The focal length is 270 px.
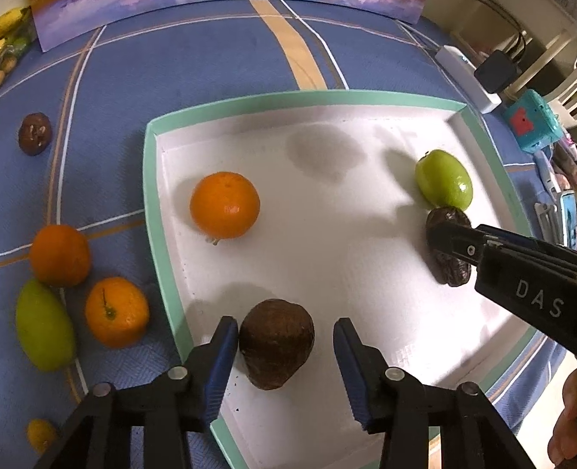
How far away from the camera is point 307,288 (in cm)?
14.2

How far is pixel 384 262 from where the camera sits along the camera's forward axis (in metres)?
0.157

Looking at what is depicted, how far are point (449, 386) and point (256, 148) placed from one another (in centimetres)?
21.4

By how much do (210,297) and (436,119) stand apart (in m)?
0.255

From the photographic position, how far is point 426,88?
233 millimetres

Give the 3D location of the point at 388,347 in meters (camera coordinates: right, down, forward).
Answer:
(0.061, 0.067, 0.141)

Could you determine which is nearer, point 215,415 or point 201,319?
point 215,415

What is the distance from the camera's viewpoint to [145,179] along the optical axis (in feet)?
0.373

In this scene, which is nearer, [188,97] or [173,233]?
[173,233]

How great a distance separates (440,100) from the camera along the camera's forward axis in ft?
0.618

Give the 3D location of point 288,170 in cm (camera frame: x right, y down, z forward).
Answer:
(0.0, -4.0, 16.2)

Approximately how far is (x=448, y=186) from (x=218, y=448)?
0.213m

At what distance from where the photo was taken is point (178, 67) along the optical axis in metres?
0.172

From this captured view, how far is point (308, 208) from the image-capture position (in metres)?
0.157

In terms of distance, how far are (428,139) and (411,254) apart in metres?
0.117

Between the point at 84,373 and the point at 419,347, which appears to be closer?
the point at 84,373

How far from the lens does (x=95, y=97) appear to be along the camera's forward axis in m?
0.151

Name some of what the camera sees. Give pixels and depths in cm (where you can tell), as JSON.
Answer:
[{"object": "small yellow fruit", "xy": [41, 435]}, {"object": "small dark fruit", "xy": [35, 134]}, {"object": "dark wrinkled fruit", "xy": [457, 272], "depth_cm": 14.6}, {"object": "green fruit", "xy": [444, 179], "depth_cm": 15.2}, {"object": "orange", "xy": [225, 205], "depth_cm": 11.8}, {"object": "brown round fruit", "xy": [277, 344], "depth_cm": 10.2}]
